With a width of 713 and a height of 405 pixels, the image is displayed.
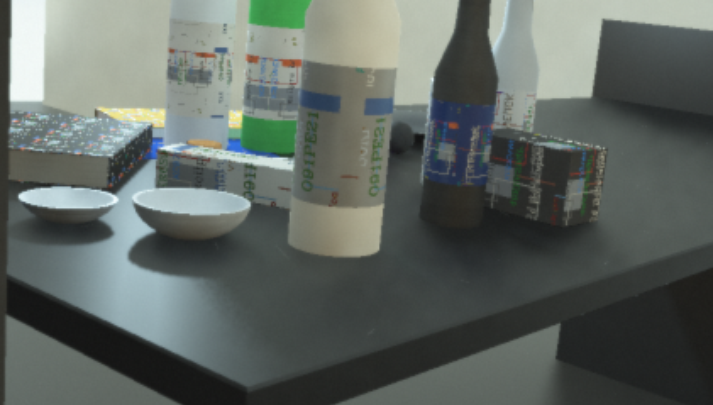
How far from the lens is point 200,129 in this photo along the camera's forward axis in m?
1.209

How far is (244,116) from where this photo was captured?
4.141 ft

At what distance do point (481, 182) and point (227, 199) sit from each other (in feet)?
0.785

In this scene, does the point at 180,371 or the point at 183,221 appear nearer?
the point at 180,371

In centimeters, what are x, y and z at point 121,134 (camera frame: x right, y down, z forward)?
(-24.8, -7.2, 109.4)

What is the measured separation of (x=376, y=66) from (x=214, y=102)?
1.493 ft

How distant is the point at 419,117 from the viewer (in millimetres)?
1612

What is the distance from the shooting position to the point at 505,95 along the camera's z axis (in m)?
1.109

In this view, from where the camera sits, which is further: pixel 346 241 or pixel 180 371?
pixel 346 241

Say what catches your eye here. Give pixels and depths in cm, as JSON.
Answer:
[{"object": "book", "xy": [75, 149], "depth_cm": 98.6}, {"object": "box", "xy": [544, 178], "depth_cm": 100.0}, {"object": "bottle", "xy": [276, 39], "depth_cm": 122.3}]

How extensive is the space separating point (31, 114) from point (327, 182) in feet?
1.678

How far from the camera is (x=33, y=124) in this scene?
1.107 meters

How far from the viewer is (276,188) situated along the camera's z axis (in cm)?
96.5

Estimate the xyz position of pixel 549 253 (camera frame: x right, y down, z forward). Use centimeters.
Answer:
(16.7, 4.4, 88.9)

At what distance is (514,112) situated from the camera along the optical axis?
1.112 meters

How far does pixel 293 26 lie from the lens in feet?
4.019

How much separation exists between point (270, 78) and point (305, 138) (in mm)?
438
